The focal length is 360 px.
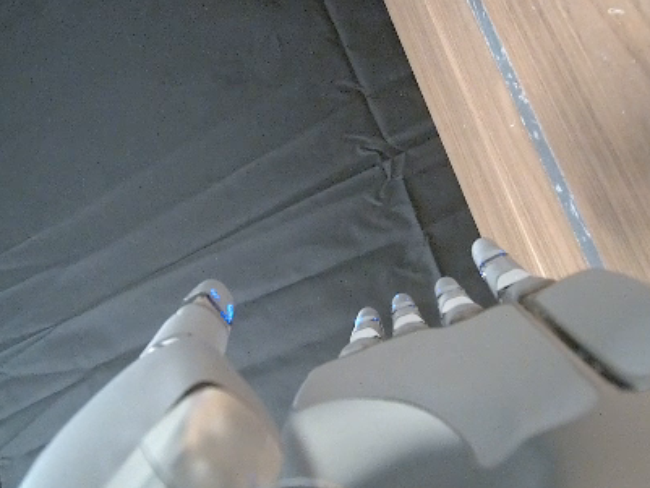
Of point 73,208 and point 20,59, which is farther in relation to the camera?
point 20,59

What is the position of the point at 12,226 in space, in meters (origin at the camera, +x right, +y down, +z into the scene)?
(-0.561, -0.030, 0.699)

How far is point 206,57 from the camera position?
0.641 meters

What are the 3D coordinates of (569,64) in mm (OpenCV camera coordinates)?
(126, -85, 175)

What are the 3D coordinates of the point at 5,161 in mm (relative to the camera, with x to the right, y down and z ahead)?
(-597, -143, 730)

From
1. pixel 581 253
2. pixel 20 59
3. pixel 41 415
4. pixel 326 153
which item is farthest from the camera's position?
pixel 20 59

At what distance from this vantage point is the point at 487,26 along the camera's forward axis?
24.9 centimetres

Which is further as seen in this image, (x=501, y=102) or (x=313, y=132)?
(x=313, y=132)

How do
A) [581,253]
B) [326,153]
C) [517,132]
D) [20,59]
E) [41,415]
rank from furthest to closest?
[20,59], [41,415], [326,153], [517,132], [581,253]

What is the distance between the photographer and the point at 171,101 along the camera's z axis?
2.120 ft

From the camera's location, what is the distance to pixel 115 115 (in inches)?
26.55

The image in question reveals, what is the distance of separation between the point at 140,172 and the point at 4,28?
47.9cm

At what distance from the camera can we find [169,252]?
1.967 feet

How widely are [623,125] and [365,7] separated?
0.518m

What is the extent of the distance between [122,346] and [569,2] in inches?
26.02

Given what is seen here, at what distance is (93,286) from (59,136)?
10.88 inches

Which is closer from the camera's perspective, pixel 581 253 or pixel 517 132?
pixel 581 253

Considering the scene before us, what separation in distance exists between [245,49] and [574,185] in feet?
1.866

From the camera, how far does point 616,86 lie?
149 mm

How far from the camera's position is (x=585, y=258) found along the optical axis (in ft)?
0.741

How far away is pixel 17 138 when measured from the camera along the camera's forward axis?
0.733m

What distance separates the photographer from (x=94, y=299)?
623mm

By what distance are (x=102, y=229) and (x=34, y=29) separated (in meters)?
0.441
